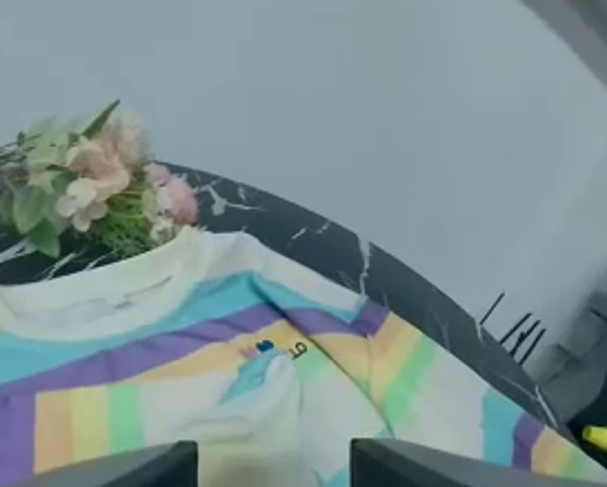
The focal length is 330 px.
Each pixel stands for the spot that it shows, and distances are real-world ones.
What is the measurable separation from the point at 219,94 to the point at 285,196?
0.284m

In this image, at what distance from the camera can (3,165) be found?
0.217 m

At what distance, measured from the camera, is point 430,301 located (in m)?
0.425

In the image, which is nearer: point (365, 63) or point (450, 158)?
point (365, 63)

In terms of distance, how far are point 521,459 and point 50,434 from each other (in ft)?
1.030

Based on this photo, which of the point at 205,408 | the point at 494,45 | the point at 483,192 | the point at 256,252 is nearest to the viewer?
the point at 205,408

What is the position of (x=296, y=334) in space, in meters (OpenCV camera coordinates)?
(-0.004, 0.069, 0.246)

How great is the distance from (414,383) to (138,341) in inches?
7.47

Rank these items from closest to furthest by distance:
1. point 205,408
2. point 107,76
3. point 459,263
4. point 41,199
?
point 205,408 < point 41,199 < point 107,76 < point 459,263

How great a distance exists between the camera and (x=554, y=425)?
294mm

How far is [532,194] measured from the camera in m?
0.946

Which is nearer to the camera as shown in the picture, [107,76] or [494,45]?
[107,76]

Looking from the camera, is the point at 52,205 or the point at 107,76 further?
the point at 107,76

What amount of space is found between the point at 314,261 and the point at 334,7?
22.55 inches

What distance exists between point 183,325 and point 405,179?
0.762m

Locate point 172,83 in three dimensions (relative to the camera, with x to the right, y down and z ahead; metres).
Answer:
(-0.270, -0.346, 0.653)

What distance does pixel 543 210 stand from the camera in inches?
38.72

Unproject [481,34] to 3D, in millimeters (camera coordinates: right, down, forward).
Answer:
(424, -498, 702)

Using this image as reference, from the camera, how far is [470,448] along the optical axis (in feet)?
0.606

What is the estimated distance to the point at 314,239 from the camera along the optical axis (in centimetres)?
44.2

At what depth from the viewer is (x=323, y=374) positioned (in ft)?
0.730

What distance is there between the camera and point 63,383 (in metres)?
0.139

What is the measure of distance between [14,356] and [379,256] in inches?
17.29
